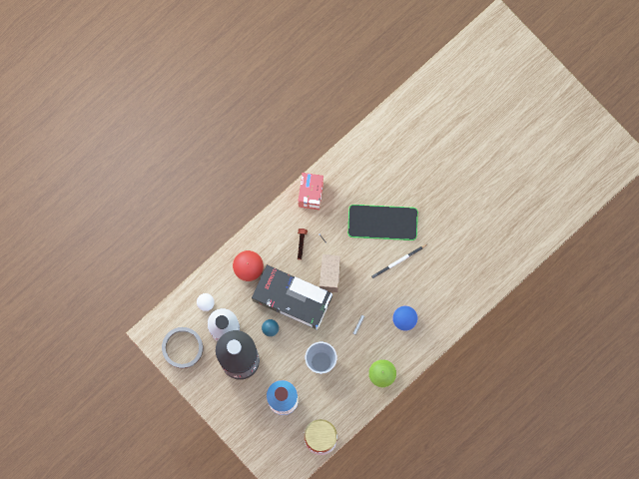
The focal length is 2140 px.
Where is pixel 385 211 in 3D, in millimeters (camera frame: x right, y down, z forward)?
(152, -65, 4919)

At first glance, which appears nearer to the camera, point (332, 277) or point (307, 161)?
point (332, 277)

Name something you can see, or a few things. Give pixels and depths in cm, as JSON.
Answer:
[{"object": "box", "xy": [292, 296], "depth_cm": 483.6}, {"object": "cup", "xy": [320, 357], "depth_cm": 487.3}]

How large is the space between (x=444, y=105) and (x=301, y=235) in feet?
1.481

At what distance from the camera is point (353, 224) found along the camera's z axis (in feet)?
16.124

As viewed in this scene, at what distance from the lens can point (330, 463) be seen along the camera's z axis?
554.7cm

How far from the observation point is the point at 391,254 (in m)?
4.912

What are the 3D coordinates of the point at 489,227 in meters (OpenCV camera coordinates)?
(0.391, -0.029, 4.920)

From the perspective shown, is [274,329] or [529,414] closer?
[274,329]

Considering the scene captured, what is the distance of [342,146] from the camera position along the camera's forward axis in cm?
495.0

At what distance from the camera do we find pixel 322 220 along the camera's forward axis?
4.925 m

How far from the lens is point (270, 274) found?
4.844m

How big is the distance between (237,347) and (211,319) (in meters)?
0.230

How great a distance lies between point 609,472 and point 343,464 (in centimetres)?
68.6

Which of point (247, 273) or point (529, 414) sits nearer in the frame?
point (247, 273)

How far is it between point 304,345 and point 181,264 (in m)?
0.833

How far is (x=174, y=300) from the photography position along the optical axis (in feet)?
16.073

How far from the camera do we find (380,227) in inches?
193.43
